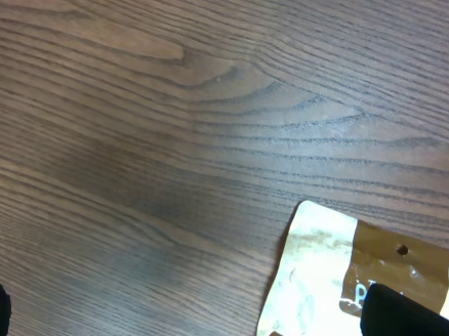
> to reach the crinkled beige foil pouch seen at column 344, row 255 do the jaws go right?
Yes.
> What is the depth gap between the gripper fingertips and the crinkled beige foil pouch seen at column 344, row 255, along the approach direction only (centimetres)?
Approx. 12.7 cm.
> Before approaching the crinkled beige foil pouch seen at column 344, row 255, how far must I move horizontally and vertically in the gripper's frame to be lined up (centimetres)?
12.1 cm to the right, then 8.3 cm down.
